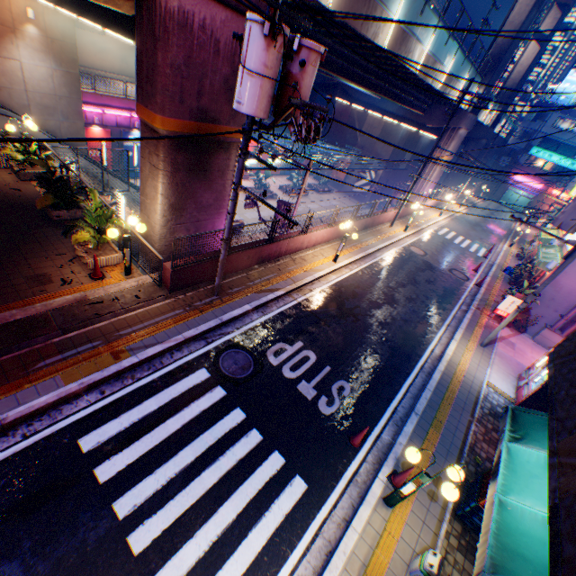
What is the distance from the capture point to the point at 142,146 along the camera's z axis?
9203mm

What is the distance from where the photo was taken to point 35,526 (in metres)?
4.98

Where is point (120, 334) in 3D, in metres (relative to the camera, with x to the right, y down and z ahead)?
(-4.76, 1.31, 8.16)

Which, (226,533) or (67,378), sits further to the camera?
(67,378)

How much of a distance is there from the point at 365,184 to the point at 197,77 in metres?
42.3

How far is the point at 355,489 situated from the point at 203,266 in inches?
318

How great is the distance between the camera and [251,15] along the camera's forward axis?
5297 mm

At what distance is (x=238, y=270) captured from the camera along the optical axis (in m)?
12.1

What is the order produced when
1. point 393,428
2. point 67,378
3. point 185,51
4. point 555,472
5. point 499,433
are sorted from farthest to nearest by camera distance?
point 393,428 > point 185,51 > point 67,378 > point 499,433 > point 555,472

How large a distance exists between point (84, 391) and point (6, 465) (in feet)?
5.68

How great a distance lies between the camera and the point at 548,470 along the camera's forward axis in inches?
142

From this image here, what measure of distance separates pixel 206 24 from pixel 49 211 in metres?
8.59

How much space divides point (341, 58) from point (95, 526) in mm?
22828

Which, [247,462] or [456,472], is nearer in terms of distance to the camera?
[456,472]

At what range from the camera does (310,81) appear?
6.67 meters

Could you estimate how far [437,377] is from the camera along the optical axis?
35.2 feet

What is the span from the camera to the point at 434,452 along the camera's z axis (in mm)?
8195

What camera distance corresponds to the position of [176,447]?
6559mm

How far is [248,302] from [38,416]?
254 inches

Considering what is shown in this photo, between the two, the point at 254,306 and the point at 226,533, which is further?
the point at 254,306

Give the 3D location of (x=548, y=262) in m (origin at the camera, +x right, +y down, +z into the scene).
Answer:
(13.91, -1.37, 15.38)

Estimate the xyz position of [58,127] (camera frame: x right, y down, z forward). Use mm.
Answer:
(-15832, -11104, 19906)

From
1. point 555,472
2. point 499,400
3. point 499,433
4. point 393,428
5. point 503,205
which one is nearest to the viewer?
point 555,472
